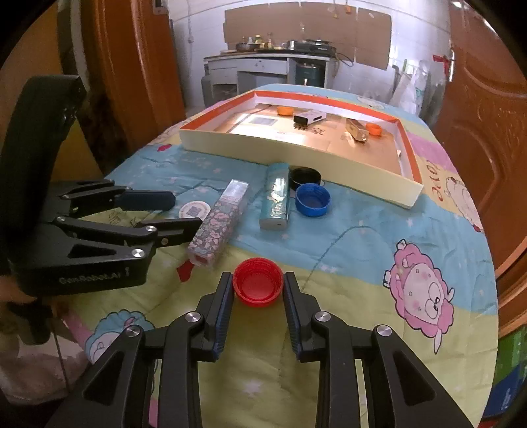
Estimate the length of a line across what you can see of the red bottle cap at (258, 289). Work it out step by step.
True span: about 3.0 cm
Opposite edges: (258, 257), (258, 307)
Span in pixels = 307 - 257 = 50 px
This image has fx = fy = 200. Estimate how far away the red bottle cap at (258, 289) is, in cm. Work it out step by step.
Depth = focal length * true span / span in pixels = 200 * 3.0 / 50 = 12.0 cm
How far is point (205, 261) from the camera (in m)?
0.133
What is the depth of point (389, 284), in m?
0.123
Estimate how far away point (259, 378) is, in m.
0.092
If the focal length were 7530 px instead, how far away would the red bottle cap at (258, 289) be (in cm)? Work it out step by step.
Depth = focal length * true span / span in pixels = 7530 * 3.0 / 50 = 451.8 cm
